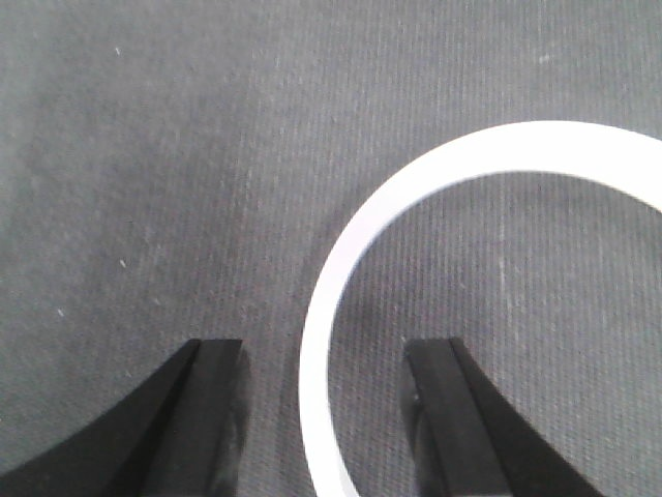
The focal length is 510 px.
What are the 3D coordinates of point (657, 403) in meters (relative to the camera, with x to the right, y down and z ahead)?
(0.111, 0.059, 0.169)

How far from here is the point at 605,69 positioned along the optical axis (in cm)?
20.2

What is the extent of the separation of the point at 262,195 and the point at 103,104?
7.3cm

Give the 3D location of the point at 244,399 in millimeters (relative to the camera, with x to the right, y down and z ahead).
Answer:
(-14, 33, 96)

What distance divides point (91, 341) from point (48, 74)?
107mm

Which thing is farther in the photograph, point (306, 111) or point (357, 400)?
point (306, 111)

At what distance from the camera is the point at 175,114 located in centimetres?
19.9

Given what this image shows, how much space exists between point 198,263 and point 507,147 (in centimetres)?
11.4

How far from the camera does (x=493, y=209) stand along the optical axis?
186 mm

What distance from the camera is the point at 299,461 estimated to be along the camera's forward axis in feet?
0.543

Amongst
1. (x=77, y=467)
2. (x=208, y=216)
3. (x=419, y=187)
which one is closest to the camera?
(x=77, y=467)

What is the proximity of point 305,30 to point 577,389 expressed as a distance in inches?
6.50

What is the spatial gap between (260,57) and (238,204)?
6.1cm

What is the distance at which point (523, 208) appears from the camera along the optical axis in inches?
7.33

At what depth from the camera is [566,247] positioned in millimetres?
183

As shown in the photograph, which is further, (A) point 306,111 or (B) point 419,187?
(A) point 306,111

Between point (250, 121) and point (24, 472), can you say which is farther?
point (250, 121)

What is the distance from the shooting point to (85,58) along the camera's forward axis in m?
0.206

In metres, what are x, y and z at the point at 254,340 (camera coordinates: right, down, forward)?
(-0.022, 0.040, 0.176)

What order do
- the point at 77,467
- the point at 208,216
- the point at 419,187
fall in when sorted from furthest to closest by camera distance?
1. the point at 208,216
2. the point at 419,187
3. the point at 77,467

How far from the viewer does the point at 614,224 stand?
185 millimetres

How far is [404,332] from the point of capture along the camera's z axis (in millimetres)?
175

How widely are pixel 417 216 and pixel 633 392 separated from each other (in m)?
0.091
